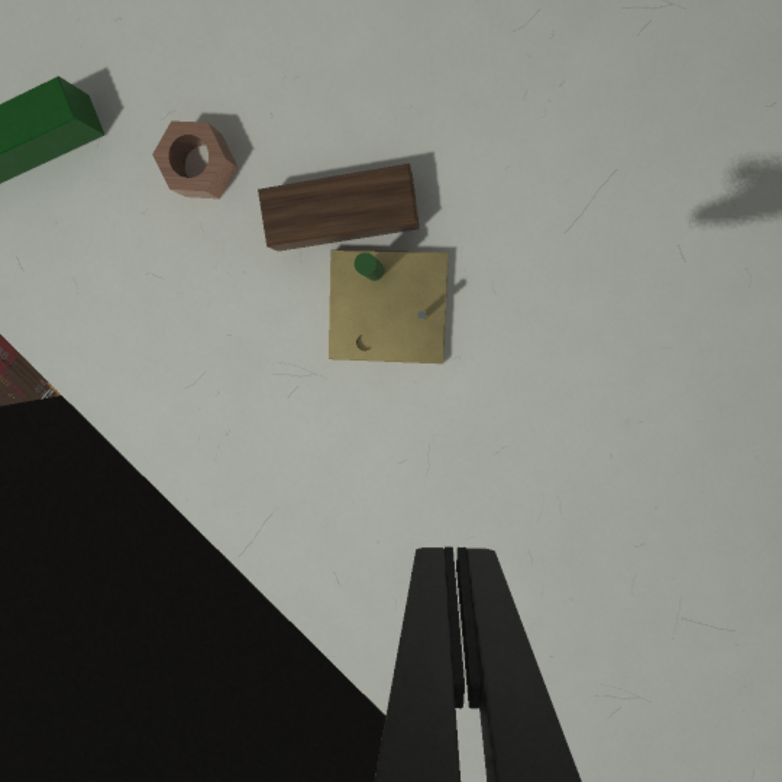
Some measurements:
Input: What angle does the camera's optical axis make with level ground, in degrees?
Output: 81°
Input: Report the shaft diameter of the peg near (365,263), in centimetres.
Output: 1.2 cm
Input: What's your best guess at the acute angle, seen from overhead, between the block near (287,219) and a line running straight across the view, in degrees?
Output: 8°
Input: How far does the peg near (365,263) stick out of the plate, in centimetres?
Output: 3.6 cm
